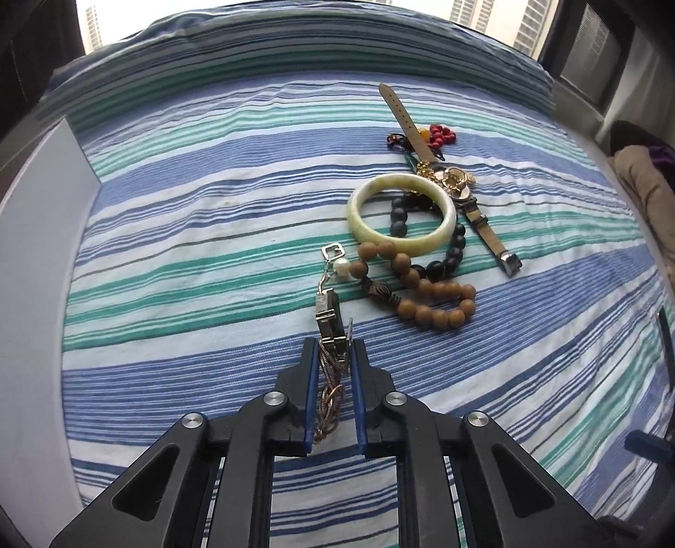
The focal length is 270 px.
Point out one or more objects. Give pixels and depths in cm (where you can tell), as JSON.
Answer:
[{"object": "white box wall", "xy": [27, 235]}, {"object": "strap watch", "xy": [447, 174], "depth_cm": 20.4}, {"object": "dark bead bracelet", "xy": [447, 257]}, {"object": "pale jade bangle", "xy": [402, 215]}, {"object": "brown wooden bead bracelet", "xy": [430, 296]}, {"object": "metal chain necklace", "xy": [330, 395]}]

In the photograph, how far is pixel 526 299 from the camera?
0.554 ft

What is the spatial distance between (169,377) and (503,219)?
11.16 inches

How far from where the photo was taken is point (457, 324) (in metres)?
0.149

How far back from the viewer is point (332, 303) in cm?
13.6

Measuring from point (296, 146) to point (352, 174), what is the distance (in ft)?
0.207

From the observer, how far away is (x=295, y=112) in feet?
0.849

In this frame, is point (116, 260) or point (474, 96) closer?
point (116, 260)

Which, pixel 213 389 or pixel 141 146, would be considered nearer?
pixel 213 389

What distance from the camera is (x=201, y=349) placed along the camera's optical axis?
0.132m

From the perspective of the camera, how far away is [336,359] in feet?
0.384

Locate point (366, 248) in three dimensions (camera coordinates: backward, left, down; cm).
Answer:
(-15.5, -1.7, -1.5)

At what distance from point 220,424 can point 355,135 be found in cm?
26.0

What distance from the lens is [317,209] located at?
0.617 ft

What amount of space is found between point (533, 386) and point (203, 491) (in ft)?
0.634

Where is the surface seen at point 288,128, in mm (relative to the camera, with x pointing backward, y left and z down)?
(-241, 49, -150)

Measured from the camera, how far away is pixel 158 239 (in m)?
0.165

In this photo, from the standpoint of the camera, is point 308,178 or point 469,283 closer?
point 469,283
